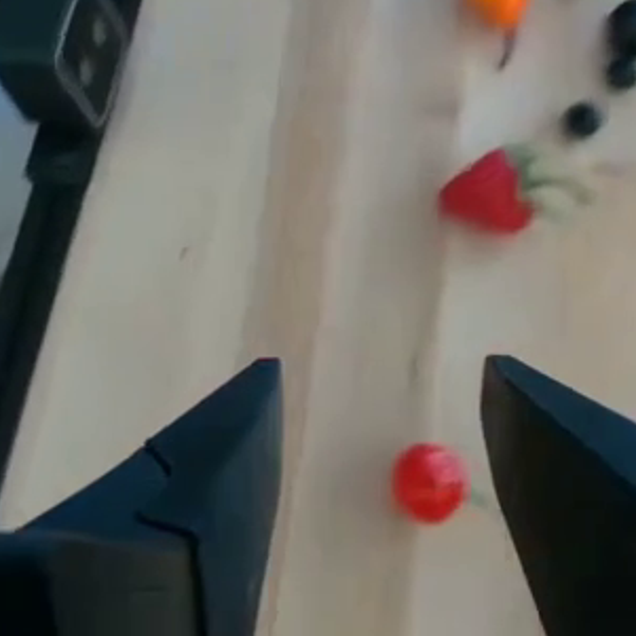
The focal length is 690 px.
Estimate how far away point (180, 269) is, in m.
0.253
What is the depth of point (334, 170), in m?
0.270
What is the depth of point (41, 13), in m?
0.226
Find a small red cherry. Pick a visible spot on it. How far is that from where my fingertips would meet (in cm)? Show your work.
Where the fingertips would meet: at (395, 394), depth ≈ 10.9 cm
Small red cherry: at (432, 476), depth ≈ 21.8 cm
Forward = object depth − fingertip depth = 21.8 − 10.9 = 10.9 cm
Right of the fingertips ≈ 2.2 cm
Down from the fingertips ≈ 4.5 cm
Total distance = √(forward² + right² + down²) = √(10.9² + 2.2² + 4.5²) = 12.0 cm
